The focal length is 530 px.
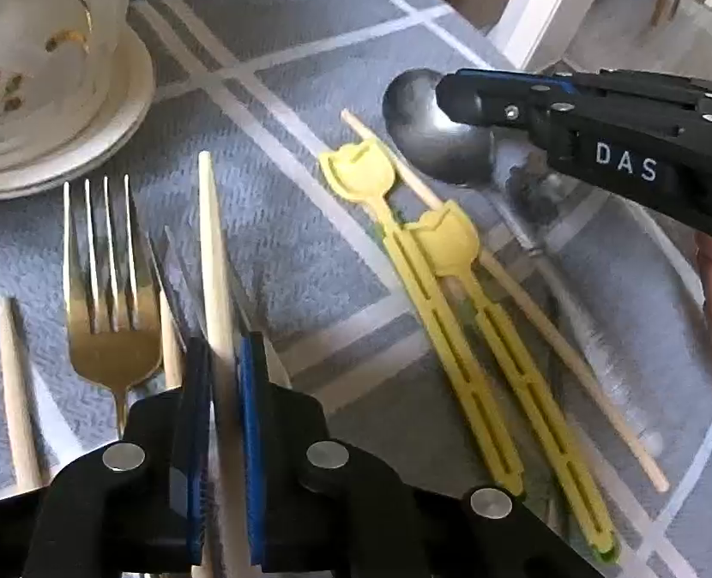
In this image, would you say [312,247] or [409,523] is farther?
[312,247]

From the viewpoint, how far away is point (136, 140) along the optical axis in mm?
171

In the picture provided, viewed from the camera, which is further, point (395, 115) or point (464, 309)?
point (395, 115)

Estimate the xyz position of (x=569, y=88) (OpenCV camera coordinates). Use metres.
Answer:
(0.084, -0.070, 0.178)

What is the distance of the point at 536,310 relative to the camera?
18.2 centimetres

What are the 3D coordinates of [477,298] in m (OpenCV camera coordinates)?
(0.041, 0.004, 0.175)

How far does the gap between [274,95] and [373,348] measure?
0.109m

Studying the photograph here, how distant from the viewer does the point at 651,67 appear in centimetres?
155.3

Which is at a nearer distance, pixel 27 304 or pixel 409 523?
pixel 409 523

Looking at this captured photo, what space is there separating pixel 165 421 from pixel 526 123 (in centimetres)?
15.3

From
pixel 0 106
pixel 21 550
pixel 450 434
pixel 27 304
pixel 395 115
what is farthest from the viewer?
pixel 395 115

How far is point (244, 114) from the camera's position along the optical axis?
19.1 centimetres

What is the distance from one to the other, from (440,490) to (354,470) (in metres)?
0.079

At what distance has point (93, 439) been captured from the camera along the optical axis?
124mm

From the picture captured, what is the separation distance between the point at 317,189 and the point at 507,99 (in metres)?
0.078

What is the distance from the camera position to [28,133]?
0.383ft

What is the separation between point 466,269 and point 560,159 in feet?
0.165

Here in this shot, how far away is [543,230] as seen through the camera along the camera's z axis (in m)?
0.210

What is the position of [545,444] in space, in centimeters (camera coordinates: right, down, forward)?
(6.3, 5.0, 15.9)

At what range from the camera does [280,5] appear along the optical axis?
23.0cm

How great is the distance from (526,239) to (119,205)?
0.499 feet

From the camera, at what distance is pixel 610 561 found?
0.151 meters

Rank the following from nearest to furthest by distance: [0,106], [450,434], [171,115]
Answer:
[0,106] → [450,434] → [171,115]
